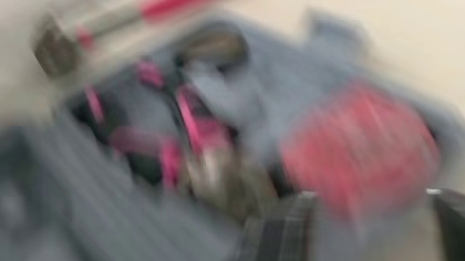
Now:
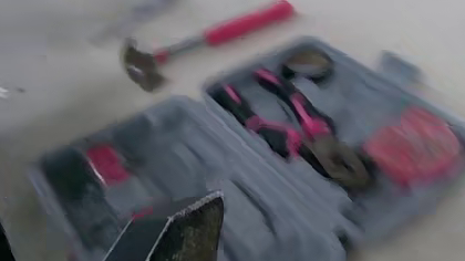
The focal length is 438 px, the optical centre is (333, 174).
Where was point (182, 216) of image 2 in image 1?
on the gripper
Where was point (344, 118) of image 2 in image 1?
[255, 118]
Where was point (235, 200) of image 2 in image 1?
out of view
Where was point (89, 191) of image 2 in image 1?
out of view
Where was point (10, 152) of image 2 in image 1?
out of view
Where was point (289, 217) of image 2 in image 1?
out of view
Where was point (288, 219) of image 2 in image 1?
out of view
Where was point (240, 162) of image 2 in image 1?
[85, 205]
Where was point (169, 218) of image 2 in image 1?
on the gripper
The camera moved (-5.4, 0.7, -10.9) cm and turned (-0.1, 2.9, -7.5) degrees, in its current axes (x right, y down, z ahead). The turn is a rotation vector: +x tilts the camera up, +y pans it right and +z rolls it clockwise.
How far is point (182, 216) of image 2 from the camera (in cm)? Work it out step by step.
Same point in image 1: it moves with the camera, so can't triangulate
Estimated depth: about 7.6 cm
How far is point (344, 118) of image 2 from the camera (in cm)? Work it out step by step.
Same point in image 1: (255, 118)
Lens distortion: small
With the camera's turn undone = (255, 118) rotated by (0.1, -2.9, 7.5) degrees = (240, 105)
Disparity in x = 240 - 344 = -104 px
Pixels from centre = 240 - 333 = -93 px
Depth = (focal length * move right - pixels from centre * move ahead) / disparity = (438 * (-5.4) - (-93) * (-10.9)) / (-104) = (-2365.2 - 1013.7) / (-104) = -3378.9 / (-104) = 32.5 cm
